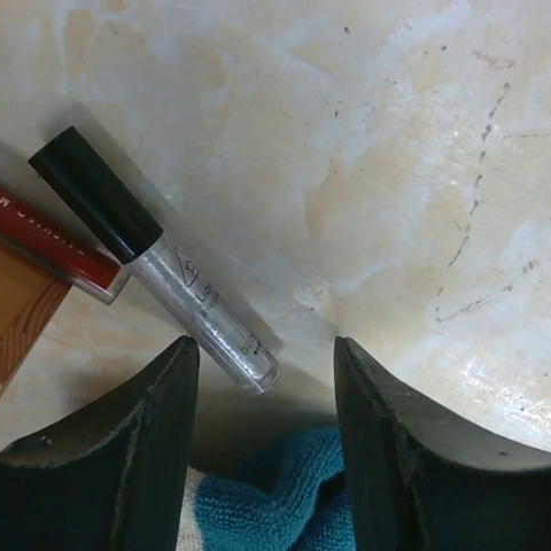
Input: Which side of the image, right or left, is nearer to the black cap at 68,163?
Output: left
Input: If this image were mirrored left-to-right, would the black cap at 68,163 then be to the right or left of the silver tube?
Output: right
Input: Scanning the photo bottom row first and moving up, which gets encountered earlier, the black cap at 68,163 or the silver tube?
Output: the silver tube
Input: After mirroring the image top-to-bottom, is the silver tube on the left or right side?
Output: left
